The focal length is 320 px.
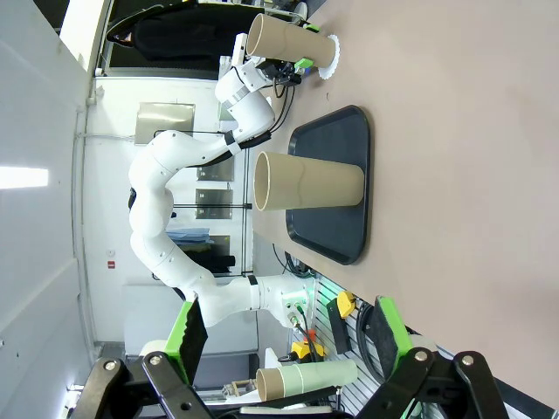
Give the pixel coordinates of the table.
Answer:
(454, 175)

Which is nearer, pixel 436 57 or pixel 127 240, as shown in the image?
pixel 436 57

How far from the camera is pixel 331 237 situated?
0.582 metres

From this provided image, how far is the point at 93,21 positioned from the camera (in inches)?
128.41

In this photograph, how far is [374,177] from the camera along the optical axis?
45.9cm

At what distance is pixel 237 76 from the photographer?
685 millimetres

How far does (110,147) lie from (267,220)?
3.866 metres

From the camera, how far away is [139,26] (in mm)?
1992

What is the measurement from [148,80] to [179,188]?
1.681m

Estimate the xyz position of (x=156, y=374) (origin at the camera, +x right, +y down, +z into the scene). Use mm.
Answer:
(-41, 52, 91)

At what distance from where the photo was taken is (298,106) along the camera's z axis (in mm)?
738

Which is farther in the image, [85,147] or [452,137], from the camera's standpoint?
[85,147]

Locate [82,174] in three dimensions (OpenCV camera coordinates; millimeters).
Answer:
(-2758, -602, 3799)

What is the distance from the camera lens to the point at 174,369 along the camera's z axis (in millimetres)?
94

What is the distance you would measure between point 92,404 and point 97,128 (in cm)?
471.8

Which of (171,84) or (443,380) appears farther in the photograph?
(171,84)

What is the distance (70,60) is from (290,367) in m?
4.075

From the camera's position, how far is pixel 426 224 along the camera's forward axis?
354 millimetres
